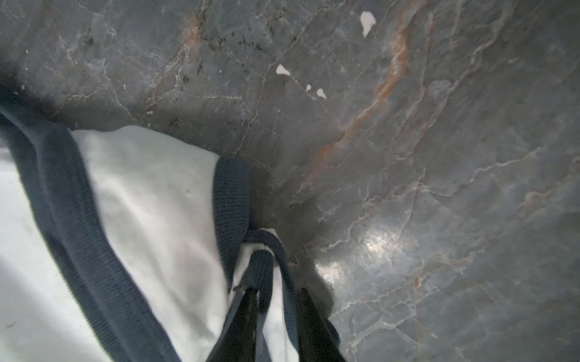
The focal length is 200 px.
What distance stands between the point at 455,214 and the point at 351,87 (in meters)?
0.086

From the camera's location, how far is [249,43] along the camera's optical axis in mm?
113

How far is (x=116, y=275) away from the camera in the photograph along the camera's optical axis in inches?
3.19

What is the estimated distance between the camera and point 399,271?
0.389ft

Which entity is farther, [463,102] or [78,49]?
[78,49]

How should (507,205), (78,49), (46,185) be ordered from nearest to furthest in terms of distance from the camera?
1. (46,185)
2. (507,205)
3. (78,49)

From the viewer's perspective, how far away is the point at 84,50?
0.419 ft

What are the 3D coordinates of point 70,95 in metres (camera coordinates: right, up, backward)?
(-0.137, 0.053, -0.134)

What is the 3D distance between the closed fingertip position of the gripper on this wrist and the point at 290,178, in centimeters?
5.9

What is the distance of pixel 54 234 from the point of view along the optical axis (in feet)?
0.279

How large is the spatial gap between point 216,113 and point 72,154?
70 millimetres

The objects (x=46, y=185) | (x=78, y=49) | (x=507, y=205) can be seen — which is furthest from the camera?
(x=78, y=49)

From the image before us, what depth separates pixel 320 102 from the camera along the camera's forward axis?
112mm

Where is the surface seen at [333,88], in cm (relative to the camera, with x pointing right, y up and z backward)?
(3.0, 4.7, -11.0)

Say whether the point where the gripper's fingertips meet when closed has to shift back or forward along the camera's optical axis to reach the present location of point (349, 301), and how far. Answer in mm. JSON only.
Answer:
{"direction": "forward", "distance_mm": 31}

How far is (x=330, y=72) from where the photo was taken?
4.29 inches

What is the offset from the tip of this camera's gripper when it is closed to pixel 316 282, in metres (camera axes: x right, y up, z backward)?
(0.024, -0.009, -0.033)

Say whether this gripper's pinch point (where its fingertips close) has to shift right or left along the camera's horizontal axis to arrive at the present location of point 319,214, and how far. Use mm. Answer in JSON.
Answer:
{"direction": "right", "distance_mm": 25}

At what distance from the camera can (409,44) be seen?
10.2cm

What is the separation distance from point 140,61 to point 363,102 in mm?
133

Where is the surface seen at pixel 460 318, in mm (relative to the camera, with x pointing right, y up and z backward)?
(105, -74, -117)

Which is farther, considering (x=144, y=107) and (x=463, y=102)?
(x=144, y=107)

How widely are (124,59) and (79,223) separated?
0.318 feet

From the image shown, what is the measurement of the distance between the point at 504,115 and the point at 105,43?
0.738 ft

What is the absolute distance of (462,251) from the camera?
0.112m

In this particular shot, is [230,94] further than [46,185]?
Yes
